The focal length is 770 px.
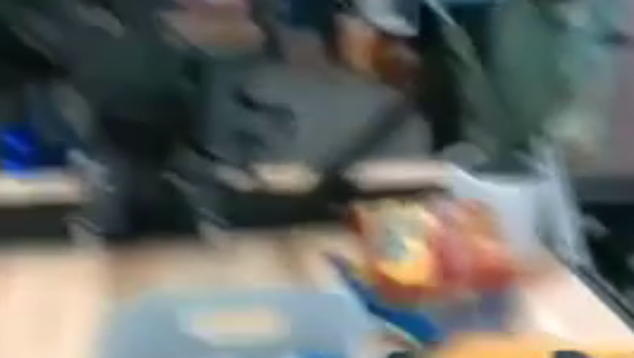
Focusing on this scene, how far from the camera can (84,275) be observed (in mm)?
663

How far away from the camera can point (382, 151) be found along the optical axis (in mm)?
781

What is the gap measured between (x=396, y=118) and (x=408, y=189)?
97mm

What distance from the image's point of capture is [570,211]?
751 millimetres

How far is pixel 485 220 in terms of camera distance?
64.0 centimetres

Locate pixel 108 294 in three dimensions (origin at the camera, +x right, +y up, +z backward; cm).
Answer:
(-16.4, -9.3, -63.2)

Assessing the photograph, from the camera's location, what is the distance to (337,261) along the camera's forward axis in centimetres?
69.8

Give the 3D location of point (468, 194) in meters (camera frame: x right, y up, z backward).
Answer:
(0.140, -0.014, -0.701)

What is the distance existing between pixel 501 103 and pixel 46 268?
0.41m

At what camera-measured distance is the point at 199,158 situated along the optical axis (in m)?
0.71

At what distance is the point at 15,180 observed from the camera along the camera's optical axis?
80.4 centimetres

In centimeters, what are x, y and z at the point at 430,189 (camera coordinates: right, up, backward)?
(12.6, -1.2, -84.3)

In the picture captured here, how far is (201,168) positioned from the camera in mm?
712

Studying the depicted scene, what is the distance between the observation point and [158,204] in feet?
2.34

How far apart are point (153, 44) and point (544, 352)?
0.31 meters
